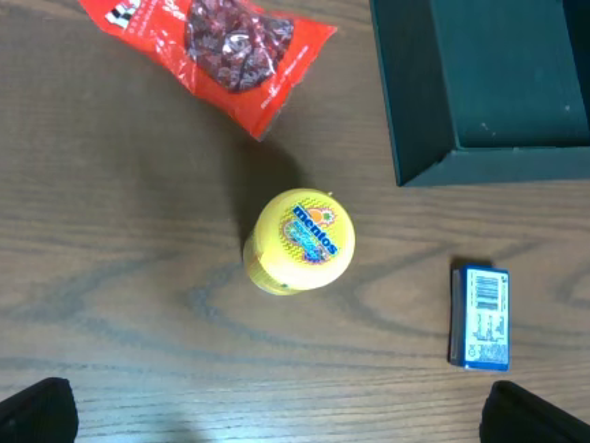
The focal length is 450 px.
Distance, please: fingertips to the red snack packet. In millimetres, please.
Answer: 286
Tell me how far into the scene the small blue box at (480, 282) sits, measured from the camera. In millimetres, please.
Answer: 333
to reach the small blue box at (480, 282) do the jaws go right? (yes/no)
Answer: yes
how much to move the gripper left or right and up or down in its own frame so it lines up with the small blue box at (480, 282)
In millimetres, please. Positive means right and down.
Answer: (154, 98)
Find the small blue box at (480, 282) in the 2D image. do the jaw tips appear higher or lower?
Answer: lower
